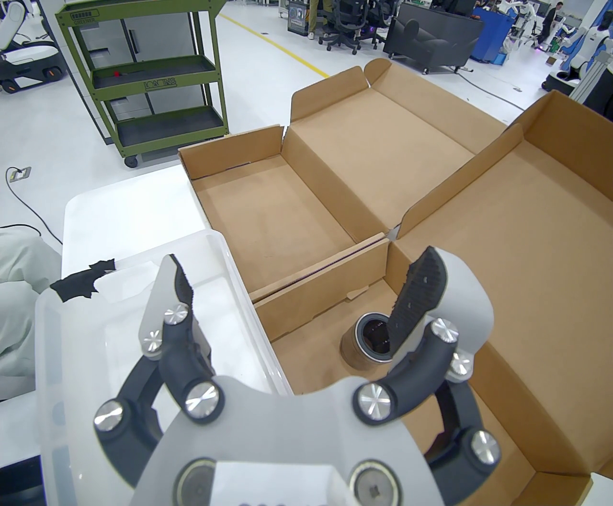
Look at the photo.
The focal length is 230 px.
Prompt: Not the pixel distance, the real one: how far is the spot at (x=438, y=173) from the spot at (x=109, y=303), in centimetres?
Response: 49.1 centimetres.

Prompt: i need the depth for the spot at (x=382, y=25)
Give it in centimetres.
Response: 280.5 centimetres.

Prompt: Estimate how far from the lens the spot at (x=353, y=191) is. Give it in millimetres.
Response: 356 millimetres.

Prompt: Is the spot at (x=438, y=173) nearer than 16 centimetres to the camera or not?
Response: No.

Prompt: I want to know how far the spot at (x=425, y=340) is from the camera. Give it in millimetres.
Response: 75 millimetres.

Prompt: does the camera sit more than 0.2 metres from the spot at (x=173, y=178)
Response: Yes.

